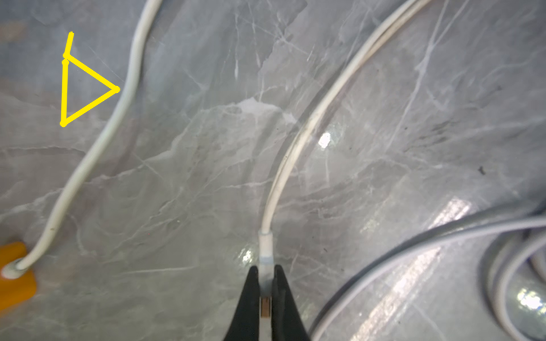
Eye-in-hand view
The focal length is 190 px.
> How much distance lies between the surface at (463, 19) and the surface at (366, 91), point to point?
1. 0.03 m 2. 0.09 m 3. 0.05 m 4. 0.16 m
3
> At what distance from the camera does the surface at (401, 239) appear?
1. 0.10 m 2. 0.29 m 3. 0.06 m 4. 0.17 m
1
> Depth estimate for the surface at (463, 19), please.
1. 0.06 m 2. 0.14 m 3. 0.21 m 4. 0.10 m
4
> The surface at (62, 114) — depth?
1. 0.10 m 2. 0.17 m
2
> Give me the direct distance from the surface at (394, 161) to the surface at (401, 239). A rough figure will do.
0.04 m
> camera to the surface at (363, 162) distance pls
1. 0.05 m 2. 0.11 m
2
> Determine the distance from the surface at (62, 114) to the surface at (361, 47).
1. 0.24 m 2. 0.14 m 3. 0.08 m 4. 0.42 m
1
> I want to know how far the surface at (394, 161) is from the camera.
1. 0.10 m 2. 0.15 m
1
